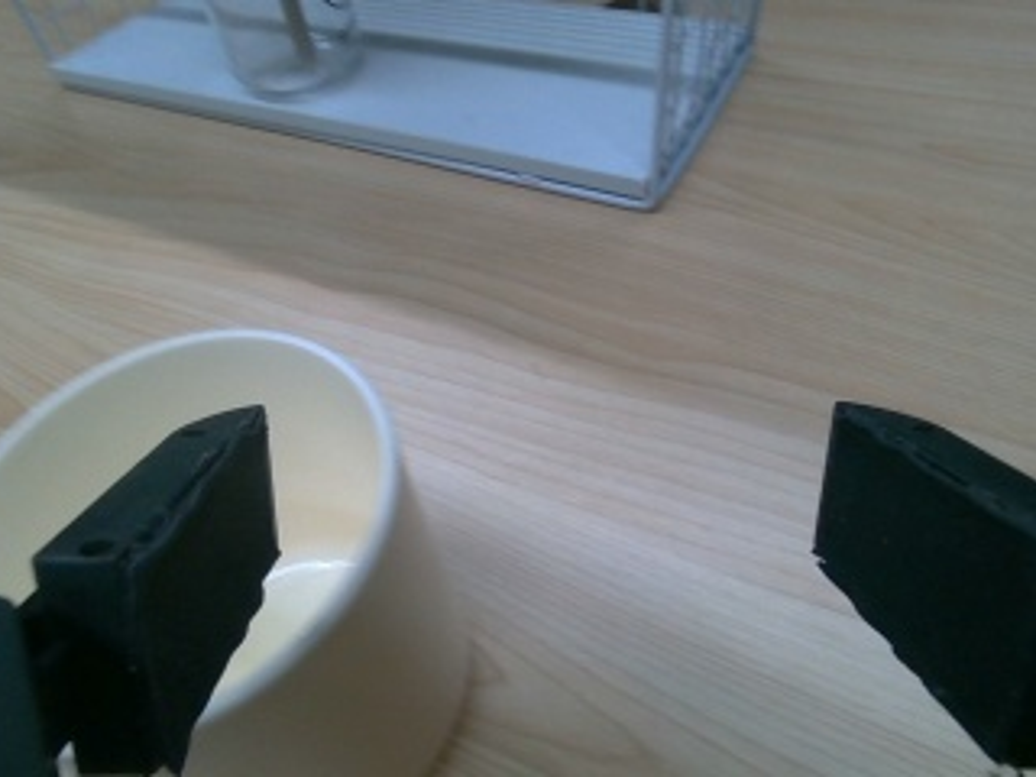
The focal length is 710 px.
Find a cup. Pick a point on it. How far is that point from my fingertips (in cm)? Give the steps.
Where the fingertips would meet: pixel (540, 429), depth ≈ 11.2 cm
Cup: pixel (286, 40), depth ≈ 34.3 cm
Forward = object depth - fingertip depth = 34.3 - 11.2 = 23.1 cm
Right of the fingertips ≈ -10.6 cm
Down from the fingertips ≈ -17.7 cm
Straight-line distance = √(forward² + right² + down²) = √(23.1² + (-10.6)² + (-17.7)²) = 31.0 cm
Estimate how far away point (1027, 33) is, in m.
0.36
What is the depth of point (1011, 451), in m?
0.21
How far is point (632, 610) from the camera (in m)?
0.19
